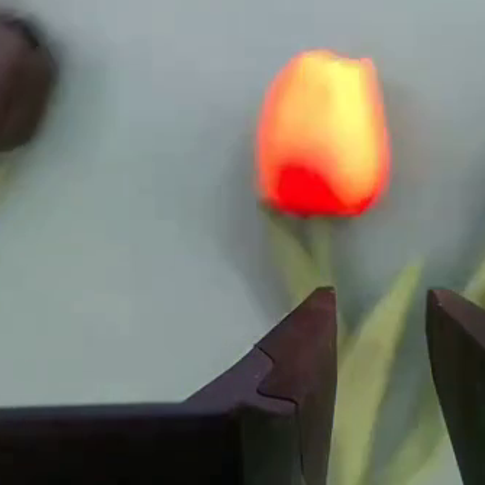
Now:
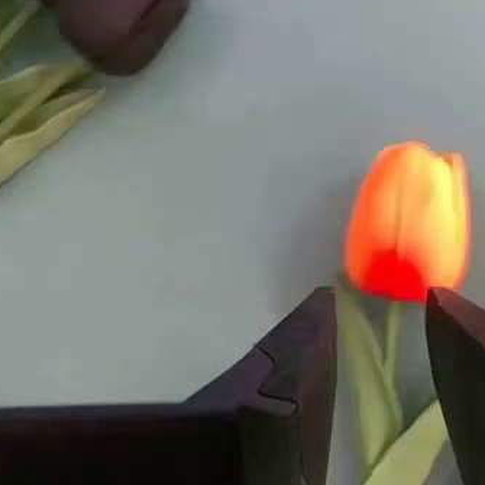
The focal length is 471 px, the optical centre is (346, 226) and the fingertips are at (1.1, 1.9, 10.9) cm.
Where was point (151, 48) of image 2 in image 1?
[32, 115]
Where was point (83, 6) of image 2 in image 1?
out of view
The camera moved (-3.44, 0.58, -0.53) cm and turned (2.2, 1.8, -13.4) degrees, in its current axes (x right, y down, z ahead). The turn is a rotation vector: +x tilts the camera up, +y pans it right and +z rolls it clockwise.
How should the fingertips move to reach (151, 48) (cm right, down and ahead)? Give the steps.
Same point in image 1: (32, 115)
Lens distortion: small
Without the rotation = (32, 115) rotated by (-2.2, -1.8, 13.4) degrees = (47, 60)
Disparity in x = 47 - 151 = -104 px
Pixels from centre = 47 - 346 = -299 px
Depth = (focal length * move right - pixels from centre * move ahead) / disparity = (471 * (-3.44) - (-299) * (-0.53)) / (-104) = (-1620.24 - 158.47) / (-104) = -1778.71 / (-104) = 17.1 cm
Right of the camera = (x - centre x) * depth / focal length = (151 - 346) * 17.1 / 471 = -7.1 cm
Down from the camera = (y - centre y) * depth / focal length = (48 - 226) * 17.1 / 471 = -6.5 cm
Offset = (right, down, depth) - fingertips = (-7.1, -6.5, 17.1) - (1.1, 1.9, 10.9) = (-8.2, -8.4, 6.2) cm
If I closed now, would that point be between the fingertips? no
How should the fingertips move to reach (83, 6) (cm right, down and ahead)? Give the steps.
Same point in image 1: out of view, so can't triangulate
Estimated depth ~ 15.2 cm
Right of the camera ~ -8.6 cm
Down from the camera ~ -7.2 cm
Offset = (right, down, depth) - fingertips = (-8.6, -7.2, 15.2) - (1.1, 1.9, 10.9) = (-9.7, -9.1, 4.3) cm
If I closed now, would that point be between the fingertips? no
